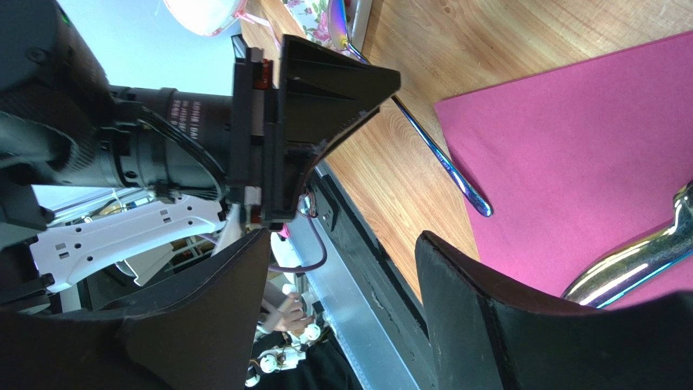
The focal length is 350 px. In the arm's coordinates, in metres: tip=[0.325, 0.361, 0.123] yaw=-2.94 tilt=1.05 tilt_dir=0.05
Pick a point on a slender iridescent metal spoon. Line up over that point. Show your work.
Slender iridescent metal spoon: at (338, 30)
Where the gripper would land: (512, 156)
Gap right in the image ≈ -0.184 m
Gap up in the image ≈ 0.016 m
Image right, in the arm's axes = (cos(yaw), sin(yaw)) = (cos(-2.94), sin(-2.94)) = (-0.980, -0.200)
Image up, in the arm's axes = (-sin(yaw), cos(yaw)) = (0.200, -0.980)
Move = gap right × image right + gap up × image up = -0.184 × (-0.980, -0.200) + 0.016 × (0.200, -0.980) = (0.184, 0.021) m
Goal = tip + move = (0.325, 0.361) + (0.184, 0.021) = (0.509, 0.382) m
Distance to move = √(0.184² + 0.021²) = 0.185 m
Lined up already (within 0.02 m)? 0.185 ≥ 0.02, so no
